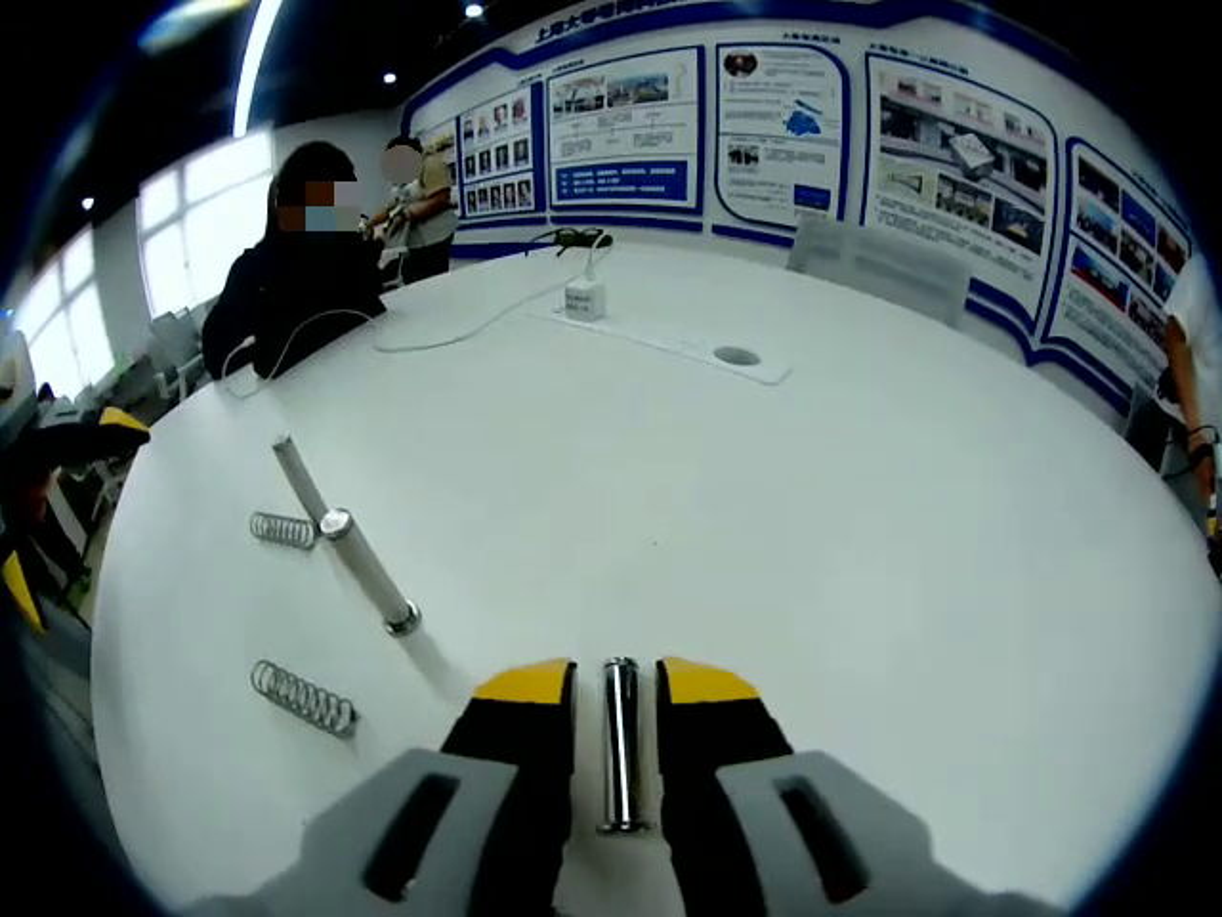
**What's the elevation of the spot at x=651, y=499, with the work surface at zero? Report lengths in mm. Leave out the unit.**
0

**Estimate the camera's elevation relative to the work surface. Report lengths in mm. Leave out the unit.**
132

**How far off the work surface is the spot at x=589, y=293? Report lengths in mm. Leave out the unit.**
35

